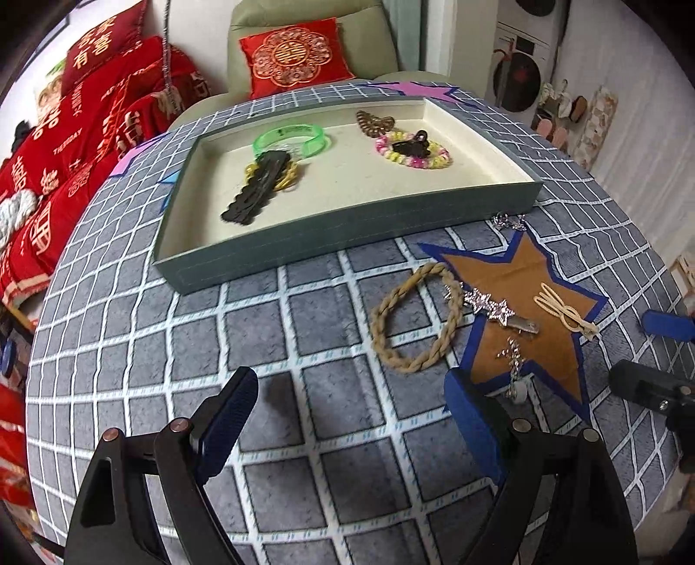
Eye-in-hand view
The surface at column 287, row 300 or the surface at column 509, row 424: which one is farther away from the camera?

surface at column 287, row 300

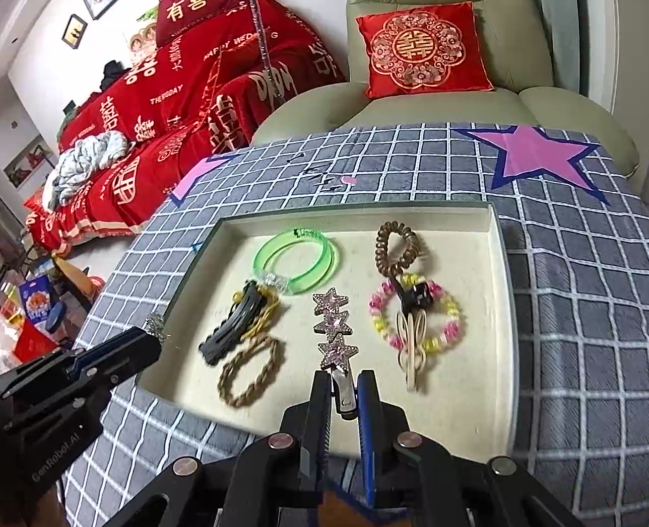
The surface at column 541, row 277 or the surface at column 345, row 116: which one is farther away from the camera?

surface at column 345, row 116

